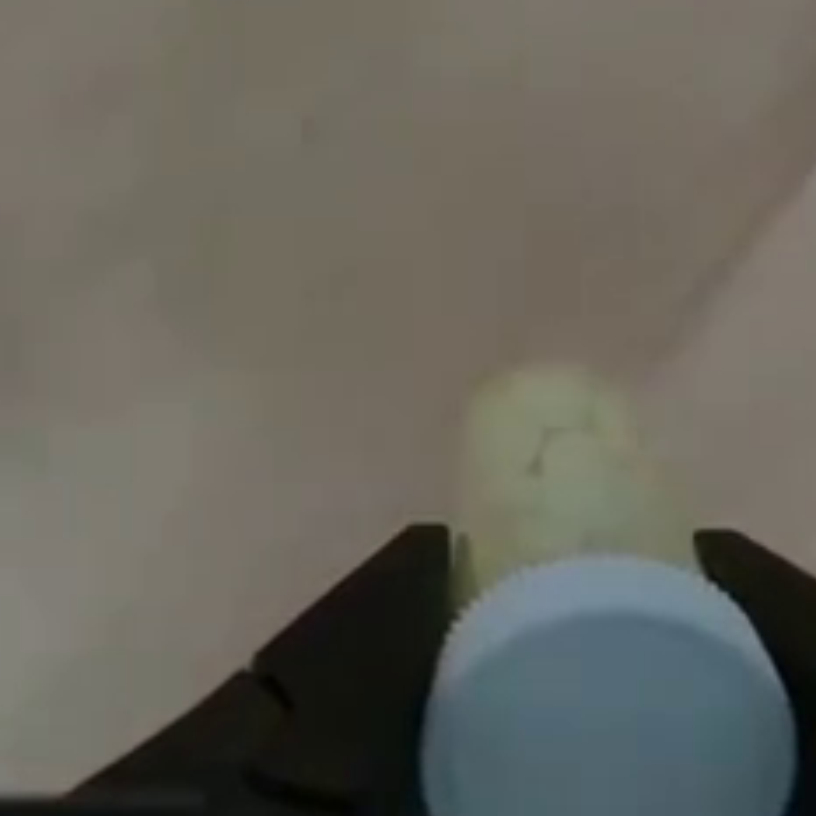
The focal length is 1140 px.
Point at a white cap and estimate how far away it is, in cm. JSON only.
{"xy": [604, 730], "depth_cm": 7.6}
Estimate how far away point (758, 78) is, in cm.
15.7
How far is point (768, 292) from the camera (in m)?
0.17
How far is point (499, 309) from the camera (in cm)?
16.1
